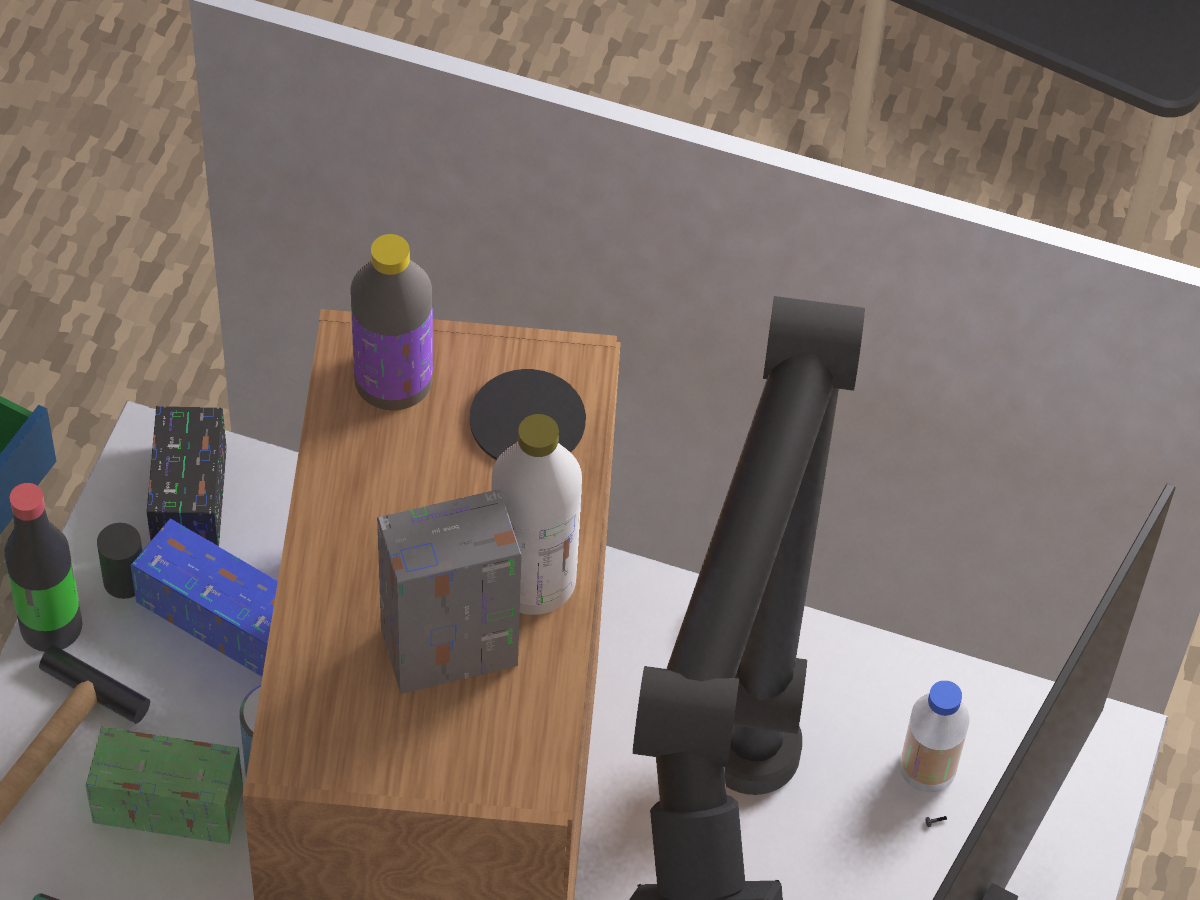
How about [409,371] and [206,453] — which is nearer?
[409,371]

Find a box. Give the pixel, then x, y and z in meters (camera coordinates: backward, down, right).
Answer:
(207, 593), at (-3.260, 0.136, -0.372)

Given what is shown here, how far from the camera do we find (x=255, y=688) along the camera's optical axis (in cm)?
315.0

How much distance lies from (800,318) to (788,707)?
492 mm

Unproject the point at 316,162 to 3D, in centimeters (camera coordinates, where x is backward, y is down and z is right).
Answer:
(-346.1, -29.0, -28.6)

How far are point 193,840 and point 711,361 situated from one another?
2.437ft

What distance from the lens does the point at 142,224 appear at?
4.459 meters

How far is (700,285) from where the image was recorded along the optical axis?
3418 millimetres

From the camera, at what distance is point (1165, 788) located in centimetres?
405.9

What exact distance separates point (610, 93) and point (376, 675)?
6.713ft

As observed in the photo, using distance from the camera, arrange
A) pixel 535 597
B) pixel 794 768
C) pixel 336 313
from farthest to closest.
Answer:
pixel 794 768
pixel 336 313
pixel 535 597

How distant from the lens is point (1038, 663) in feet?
12.406

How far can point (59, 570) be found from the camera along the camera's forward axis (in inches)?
125.73

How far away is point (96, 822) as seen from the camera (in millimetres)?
3199

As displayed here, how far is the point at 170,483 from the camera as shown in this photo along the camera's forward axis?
3.323 m

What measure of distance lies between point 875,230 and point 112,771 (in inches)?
34.43

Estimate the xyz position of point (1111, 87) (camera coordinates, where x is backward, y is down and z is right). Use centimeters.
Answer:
(-405.9, -42.8, 60.4)

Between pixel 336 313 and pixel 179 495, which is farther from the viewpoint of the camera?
pixel 179 495
